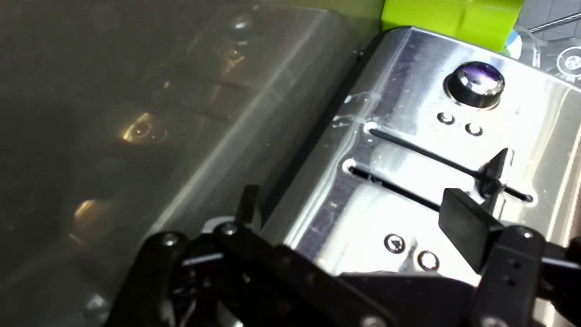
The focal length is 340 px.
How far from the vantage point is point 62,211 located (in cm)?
10.6

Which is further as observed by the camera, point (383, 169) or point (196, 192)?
point (383, 169)

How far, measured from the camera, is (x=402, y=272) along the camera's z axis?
0.182 meters

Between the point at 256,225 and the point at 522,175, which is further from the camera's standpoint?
the point at 522,175

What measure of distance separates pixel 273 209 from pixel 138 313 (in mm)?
134

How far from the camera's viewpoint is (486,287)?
80 mm

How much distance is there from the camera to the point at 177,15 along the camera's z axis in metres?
0.117

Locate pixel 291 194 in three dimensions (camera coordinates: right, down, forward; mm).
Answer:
(1, 20, 215)

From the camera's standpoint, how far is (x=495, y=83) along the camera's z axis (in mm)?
236

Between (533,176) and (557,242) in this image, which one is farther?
(533,176)

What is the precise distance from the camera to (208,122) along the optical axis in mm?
154

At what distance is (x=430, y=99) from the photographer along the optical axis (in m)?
0.246

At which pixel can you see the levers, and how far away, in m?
[497, 170], 0.196 m

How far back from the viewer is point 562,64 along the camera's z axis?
1.094ft

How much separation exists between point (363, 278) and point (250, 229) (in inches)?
1.75

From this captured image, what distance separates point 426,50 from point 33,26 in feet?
0.869

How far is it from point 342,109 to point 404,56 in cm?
7.3

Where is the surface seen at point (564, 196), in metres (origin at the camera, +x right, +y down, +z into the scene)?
(0.173, 0.021, 0.212)
